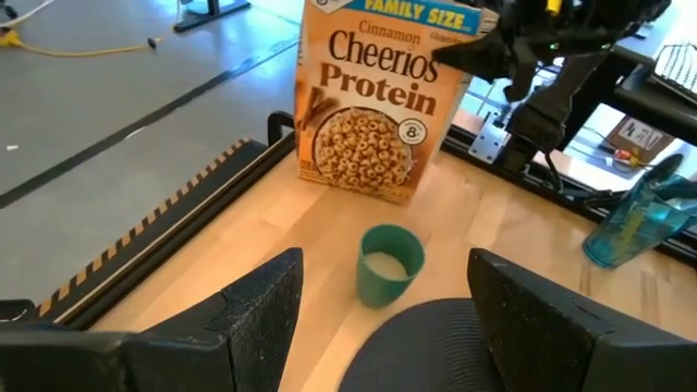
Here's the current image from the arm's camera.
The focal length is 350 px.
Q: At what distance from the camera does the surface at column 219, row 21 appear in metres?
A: 2.93 meters.
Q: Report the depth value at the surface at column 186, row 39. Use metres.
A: 2.65 meters.
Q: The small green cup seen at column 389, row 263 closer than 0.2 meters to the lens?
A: No.
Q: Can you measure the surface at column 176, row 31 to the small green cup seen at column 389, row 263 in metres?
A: 2.98 meters.
